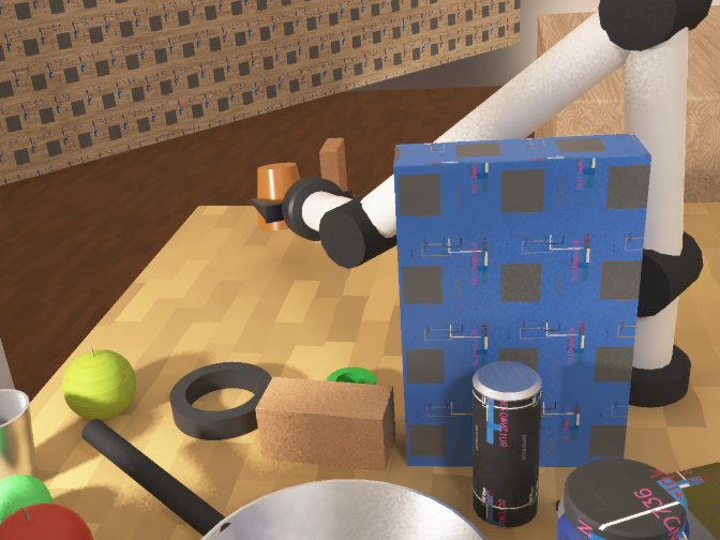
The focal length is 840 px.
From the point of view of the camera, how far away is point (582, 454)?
75.4 centimetres

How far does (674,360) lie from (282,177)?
21.35 inches

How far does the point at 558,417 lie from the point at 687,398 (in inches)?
7.31

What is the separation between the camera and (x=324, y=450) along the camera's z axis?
0.77m

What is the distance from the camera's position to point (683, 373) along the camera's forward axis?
0.83 metres

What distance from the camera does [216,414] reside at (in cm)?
82.4

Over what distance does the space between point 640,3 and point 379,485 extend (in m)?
0.45

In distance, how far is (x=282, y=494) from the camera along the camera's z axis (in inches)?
26.91

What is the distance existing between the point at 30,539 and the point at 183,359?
375 millimetres

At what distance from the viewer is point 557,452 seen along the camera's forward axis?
75.5cm

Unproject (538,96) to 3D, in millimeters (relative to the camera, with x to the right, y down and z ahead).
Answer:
(160, -155, 760)

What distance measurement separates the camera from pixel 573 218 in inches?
25.87

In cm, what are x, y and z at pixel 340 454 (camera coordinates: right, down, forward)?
(-1.8, 17.1, 77.2)

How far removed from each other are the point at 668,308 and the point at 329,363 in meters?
0.36

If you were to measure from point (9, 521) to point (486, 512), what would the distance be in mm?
377

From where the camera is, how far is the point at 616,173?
639 millimetres

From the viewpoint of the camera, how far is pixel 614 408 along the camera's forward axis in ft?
2.40

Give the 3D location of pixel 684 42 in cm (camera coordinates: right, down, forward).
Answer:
(27.1, -19.0, 71.5)
